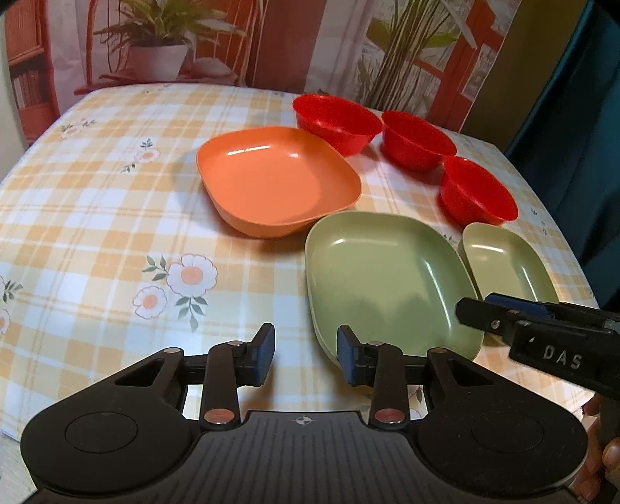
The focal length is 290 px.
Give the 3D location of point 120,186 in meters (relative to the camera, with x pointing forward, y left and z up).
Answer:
(0.253, 0.192, 0.079)

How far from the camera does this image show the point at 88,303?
178 millimetres

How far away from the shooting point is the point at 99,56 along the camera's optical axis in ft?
1.337

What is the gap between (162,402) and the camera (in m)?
0.061

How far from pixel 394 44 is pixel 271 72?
0.269m

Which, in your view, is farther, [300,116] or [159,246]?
[300,116]

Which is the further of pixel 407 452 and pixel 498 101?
pixel 498 101

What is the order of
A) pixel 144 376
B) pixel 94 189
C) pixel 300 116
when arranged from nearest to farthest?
pixel 144 376 < pixel 94 189 < pixel 300 116

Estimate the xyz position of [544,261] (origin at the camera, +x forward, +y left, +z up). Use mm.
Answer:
(333, -371, 2)

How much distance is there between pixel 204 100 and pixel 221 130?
0.374 feet

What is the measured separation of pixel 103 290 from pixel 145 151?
0.621ft

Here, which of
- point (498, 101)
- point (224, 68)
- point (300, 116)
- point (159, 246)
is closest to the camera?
point (159, 246)

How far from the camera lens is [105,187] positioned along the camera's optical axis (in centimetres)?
24.8

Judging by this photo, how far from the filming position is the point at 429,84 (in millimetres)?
510

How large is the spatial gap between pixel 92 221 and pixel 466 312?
0.326 meters

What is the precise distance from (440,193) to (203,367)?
0.367 metres

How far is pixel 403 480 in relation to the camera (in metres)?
0.040

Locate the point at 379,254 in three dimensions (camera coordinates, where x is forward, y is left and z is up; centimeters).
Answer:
(25.2, -6.8, 0.7)

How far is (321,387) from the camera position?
0.605 feet

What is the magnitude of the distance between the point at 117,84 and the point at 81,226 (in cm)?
51.8

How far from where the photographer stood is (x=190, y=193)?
26.5 cm

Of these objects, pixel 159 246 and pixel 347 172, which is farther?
pixel 347 172

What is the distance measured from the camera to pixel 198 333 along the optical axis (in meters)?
0.189
